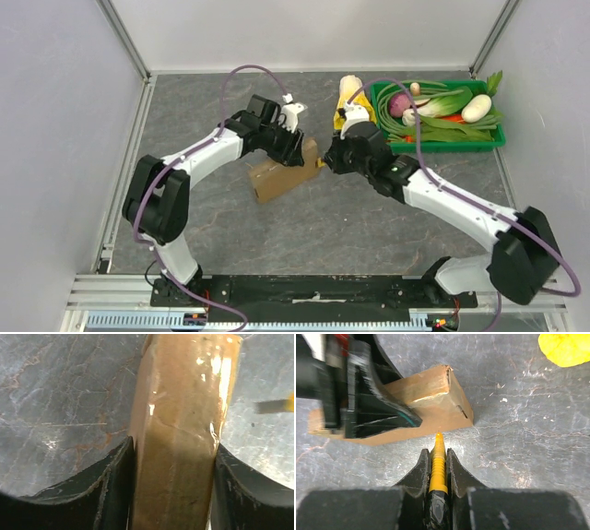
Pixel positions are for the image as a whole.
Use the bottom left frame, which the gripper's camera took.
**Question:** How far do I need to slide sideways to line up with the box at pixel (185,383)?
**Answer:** 0.8 centimeters to the right

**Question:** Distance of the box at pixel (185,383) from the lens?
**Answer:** 11.2 centimeters

